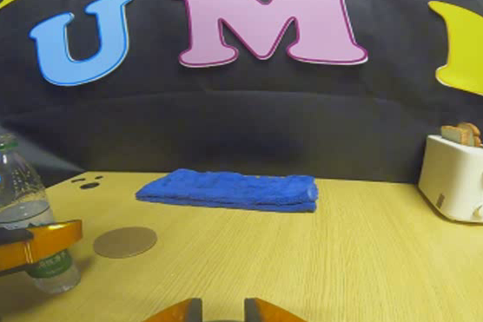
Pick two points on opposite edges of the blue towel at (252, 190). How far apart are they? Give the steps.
Real span ≈ 36.5 cm
Edges: (145, 186), (317, 194)
Span in the image = √((317 - 145)² + (194 - 186)²) = 172 px
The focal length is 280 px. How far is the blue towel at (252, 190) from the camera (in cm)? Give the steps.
Distance from the camera = focal length × real span / span in the image = 280 × 36.5 / 172 = 59.4 cm
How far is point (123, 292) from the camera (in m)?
0.31
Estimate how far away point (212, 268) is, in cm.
35.4
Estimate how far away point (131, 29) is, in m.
0.51
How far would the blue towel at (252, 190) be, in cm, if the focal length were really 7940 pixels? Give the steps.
Distance from the camera = focal length × real span / span in the image = 7940 × 36.5 / 172 = 1684.9 cm
